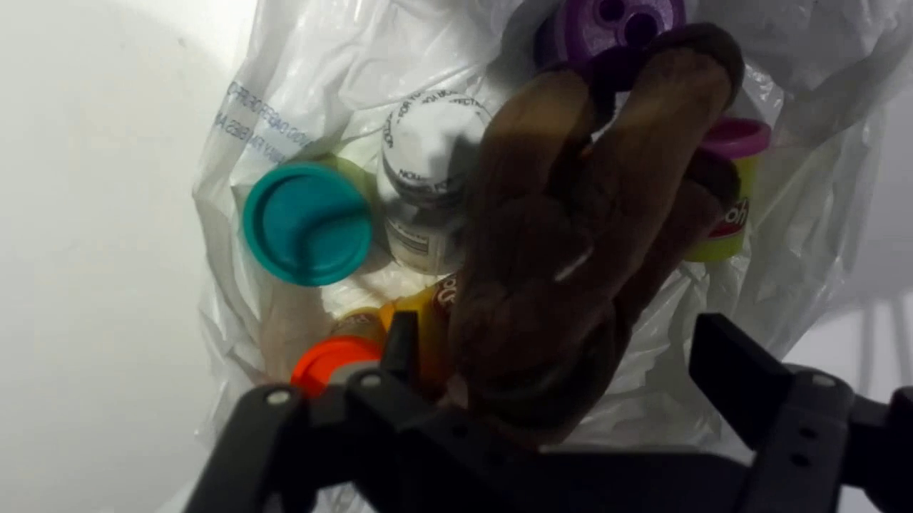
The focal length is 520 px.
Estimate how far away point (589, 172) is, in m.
0.147
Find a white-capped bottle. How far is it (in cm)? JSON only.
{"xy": [431, 153], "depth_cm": 20.3}
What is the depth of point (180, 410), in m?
0.301
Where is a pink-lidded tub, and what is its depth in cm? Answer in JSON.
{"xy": [738, 140], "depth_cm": 20.9}
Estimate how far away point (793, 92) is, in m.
0.223
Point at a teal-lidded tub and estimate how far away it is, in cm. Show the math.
Position in the image: (306, 225)
Edges: (241, 226), (374, 218)
Size in pixels = sqrt((374 - 241)**2 + (226 - 218)**2) = 133 px
Real size ~ 5.1 cm
Distance from the camera = focal length * real size / size in pixels = 520 * 5.1 / 133 = 19.9 cm
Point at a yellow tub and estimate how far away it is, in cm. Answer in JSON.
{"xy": [428, 313], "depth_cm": 24.2}
